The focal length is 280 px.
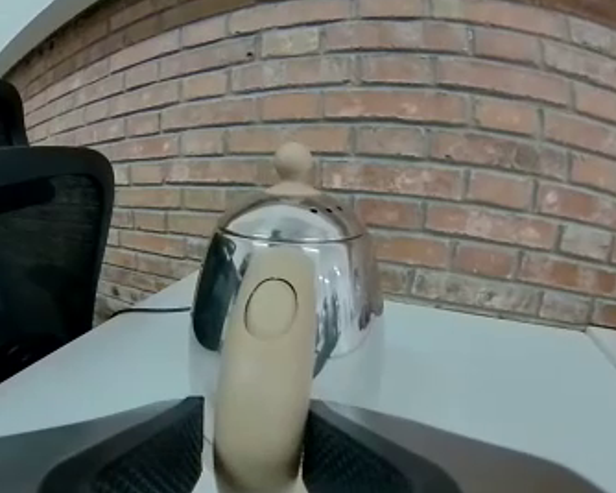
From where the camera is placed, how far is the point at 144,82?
1.778ft

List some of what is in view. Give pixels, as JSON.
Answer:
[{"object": "handle", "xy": [264, 355]}]

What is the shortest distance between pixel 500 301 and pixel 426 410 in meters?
0.31

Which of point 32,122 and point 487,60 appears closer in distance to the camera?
point 487,60

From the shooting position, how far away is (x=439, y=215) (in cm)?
47.0

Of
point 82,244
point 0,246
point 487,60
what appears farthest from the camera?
point 487,60

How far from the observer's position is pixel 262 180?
1.744ft

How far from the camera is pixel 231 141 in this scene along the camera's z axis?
0.53 meters

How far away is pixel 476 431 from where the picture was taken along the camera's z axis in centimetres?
24.3

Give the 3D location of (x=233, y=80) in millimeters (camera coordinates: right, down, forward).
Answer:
(-137, -330, 496)

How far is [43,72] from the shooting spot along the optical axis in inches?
24.40

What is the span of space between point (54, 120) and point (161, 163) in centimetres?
53.1

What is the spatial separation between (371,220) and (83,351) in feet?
1.64

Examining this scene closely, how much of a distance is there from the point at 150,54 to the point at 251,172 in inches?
15.55

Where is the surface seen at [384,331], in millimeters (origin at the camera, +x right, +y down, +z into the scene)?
(120, 129, 420)

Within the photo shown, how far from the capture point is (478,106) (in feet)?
1.35

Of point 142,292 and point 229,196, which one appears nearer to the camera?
point 229,196

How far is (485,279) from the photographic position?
0.47 meters
